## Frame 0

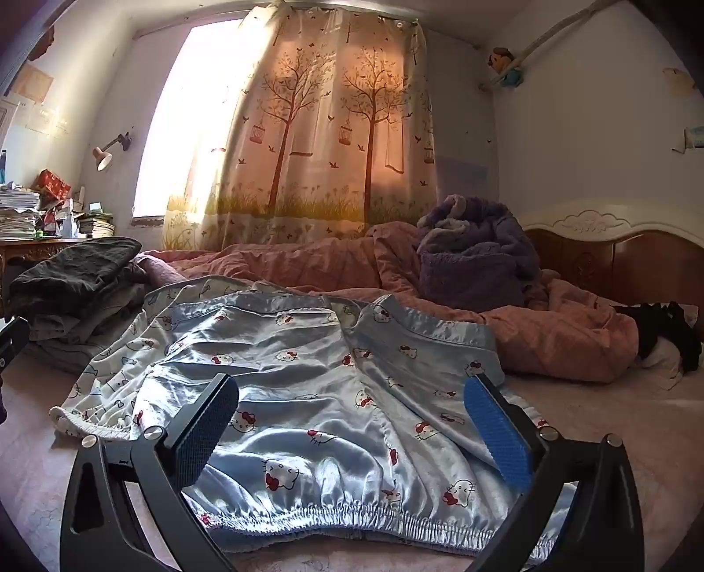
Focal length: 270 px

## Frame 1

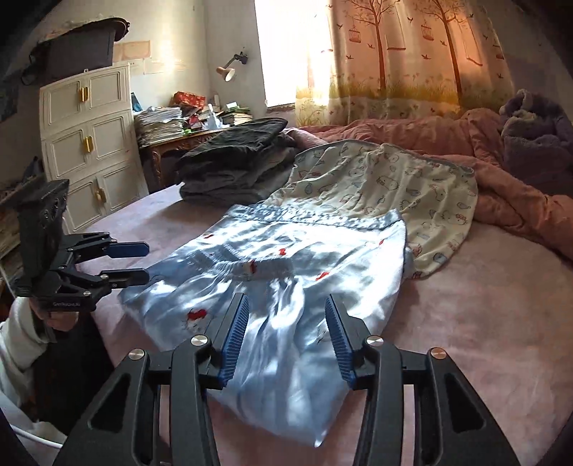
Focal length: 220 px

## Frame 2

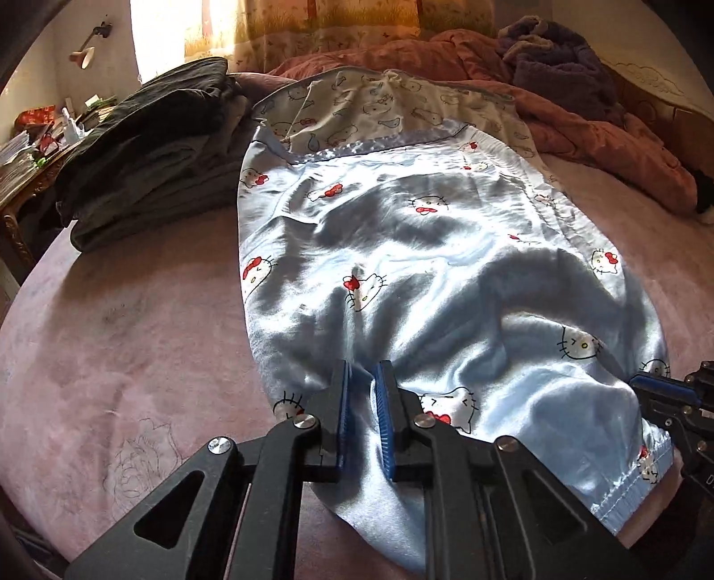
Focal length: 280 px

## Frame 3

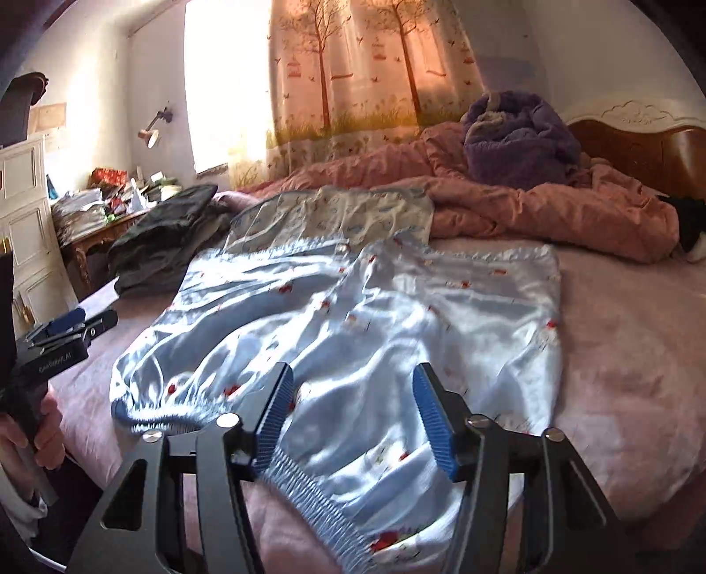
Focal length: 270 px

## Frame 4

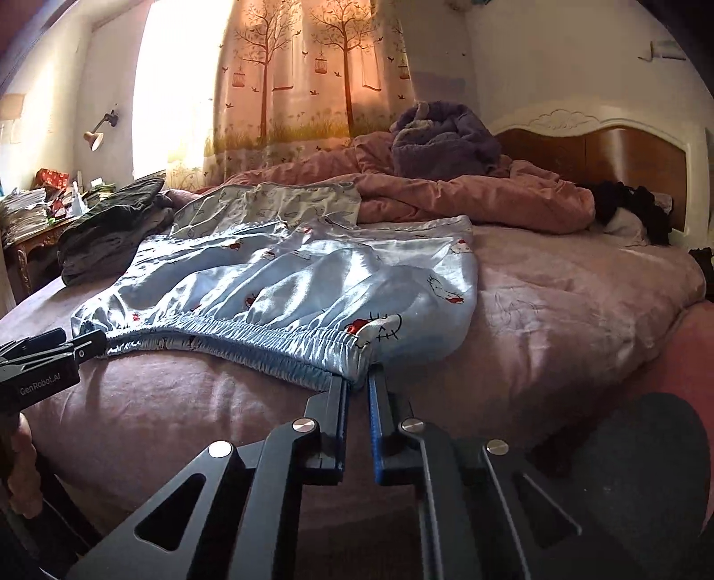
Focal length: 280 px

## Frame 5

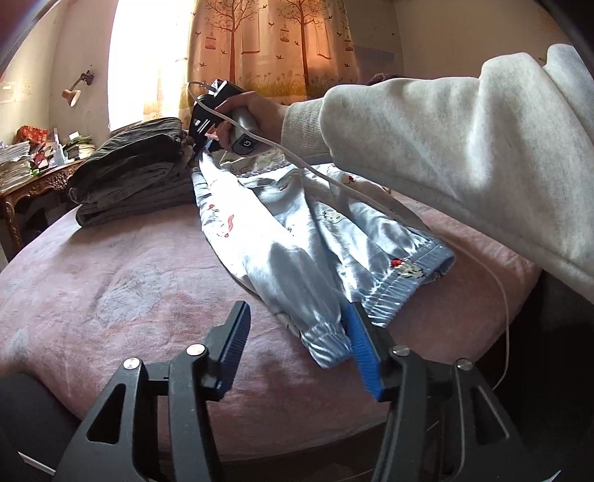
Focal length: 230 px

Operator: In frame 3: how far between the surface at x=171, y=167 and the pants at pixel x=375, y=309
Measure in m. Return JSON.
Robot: {"value_m": 1.961}
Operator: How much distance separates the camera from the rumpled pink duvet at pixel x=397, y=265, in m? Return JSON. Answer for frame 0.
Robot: {"value_m": 0.829}
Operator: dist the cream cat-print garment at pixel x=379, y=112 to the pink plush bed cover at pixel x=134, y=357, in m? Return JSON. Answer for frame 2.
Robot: {"value_m": 0.414}
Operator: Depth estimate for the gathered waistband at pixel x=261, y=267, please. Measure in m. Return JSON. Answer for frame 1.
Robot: {"value_m": 0.208}
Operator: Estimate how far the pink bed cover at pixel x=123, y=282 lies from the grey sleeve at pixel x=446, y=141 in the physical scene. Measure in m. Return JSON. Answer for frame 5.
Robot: {"value_m": 0.293}
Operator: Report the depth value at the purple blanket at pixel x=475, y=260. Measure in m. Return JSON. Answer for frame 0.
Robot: {"value_m": 0.607}
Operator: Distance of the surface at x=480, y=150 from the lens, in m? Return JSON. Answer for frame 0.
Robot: {"value_m": 1.440}
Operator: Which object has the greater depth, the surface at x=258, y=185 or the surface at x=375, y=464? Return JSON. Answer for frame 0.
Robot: {"value": "surface at x=258, y=185"}
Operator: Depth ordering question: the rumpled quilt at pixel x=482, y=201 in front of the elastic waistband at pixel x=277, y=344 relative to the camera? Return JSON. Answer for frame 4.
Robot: {"value": false}
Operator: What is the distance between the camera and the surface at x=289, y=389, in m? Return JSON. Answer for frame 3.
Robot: {"value_m": 0.107}
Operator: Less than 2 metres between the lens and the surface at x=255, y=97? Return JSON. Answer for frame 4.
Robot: {"value": true}
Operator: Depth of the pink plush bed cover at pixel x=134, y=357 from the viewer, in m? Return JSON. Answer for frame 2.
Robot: {"value_m": 0.129}
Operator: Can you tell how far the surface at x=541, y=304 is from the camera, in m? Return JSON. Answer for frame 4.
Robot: {"value_m": 0.170}
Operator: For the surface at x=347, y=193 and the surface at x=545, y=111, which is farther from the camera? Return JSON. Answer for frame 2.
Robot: {"value": "surface at x=545, y=111"}
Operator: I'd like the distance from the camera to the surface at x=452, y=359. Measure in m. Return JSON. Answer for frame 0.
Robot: {"value_m": 0.393}
